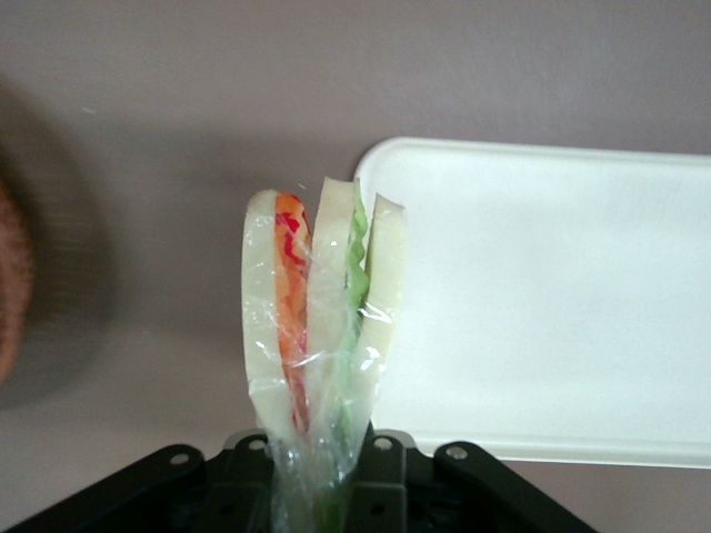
Input: Is the tray at [534, 299] nearer to the point the photo was taken from than the sandwich at [322, 310]? Answer yes or no.
Output: no
Input: Pick the nearer of pixel [258, 373] and pixel [96, 110].
Output: pixel [258, 373]
Input: Say the depth of pixel [500, 170].
Output: 30.1 centimeters
Input: Guess how far pixel [490, 141] is from the lens.
Output: 29.5 centimeters
Input: What's the 3D distance the sandwich at [322, 310] to the tray at [534, 299]?
Output: 26.2 centimeters
Input: Camera distance of pixel [352, 233]?
Output: 12.8 centimeters
